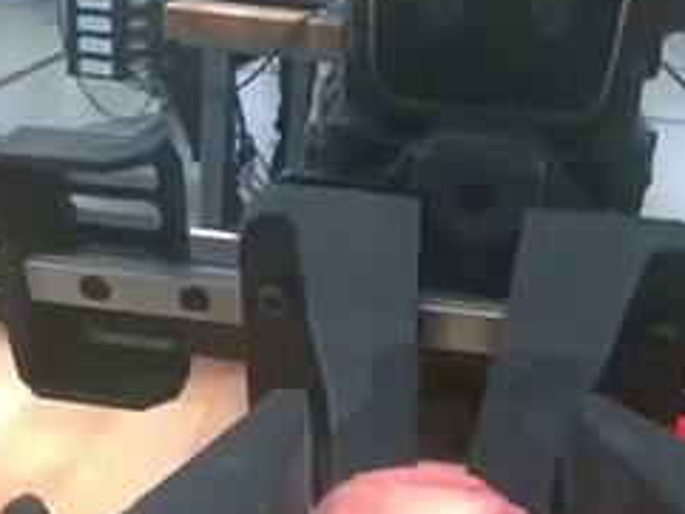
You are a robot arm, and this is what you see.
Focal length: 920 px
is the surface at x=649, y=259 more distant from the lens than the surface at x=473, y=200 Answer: Nope.
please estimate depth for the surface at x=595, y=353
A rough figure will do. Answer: The surface at x=595, y=353 sits about 14 centimeters away.
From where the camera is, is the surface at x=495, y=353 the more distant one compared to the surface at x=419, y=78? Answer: Nope.
